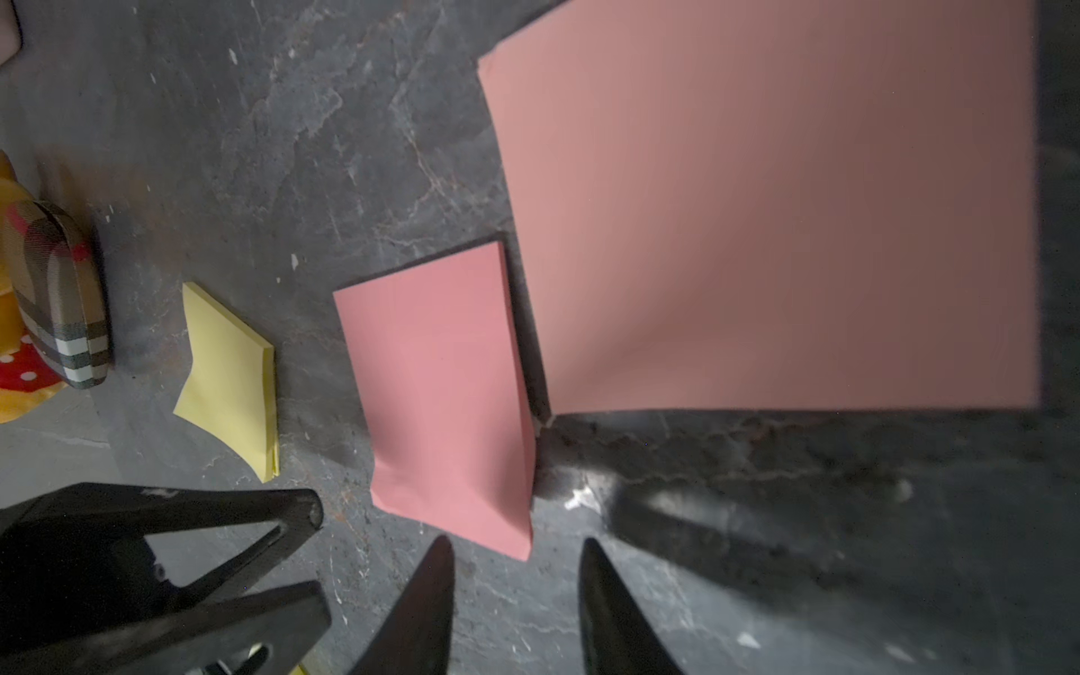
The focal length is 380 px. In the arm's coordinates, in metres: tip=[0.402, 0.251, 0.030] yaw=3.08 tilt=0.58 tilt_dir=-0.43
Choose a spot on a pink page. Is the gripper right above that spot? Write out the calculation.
Pink page: at (770, 165)
Going straight down, the gripper lands at: (556, 509)
Error right in the picture ≈ 0.041 m
Error up in the picture ≈ 0.084 m
Picture right, in the arm's axes = (cos(yaw), sin(yaw)) = (cos(3.08), sin(3.08)) = (-0.998, 0.062)
Picture up, in the arm's axes = (-sin(yaw), cos(yaw)) = (-0.062, -0.998)
Move = error right × picture right + error up × picture up = 0.041 × (-0.998, 0.062) + 0.084 × (-0.062, -0.998) = (-0.046, -0.081) m
New position = tip + move = (0.402, 0.251) + (-0.046, -0.081) = (0.356, 0.170) m
Length of the move = √((-0.046)² + (-0.081)²) = 0.093 m
Lined up (within 0.02 m)? 0.093 ≥ 0.02, so no
